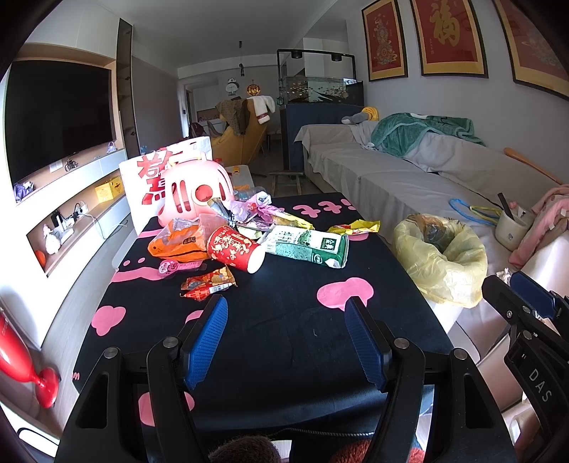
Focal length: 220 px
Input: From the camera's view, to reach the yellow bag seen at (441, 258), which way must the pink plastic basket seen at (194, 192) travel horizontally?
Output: right
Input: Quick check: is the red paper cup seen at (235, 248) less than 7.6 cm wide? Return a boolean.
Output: true
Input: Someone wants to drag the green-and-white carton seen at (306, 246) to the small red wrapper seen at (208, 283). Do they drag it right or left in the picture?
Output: left
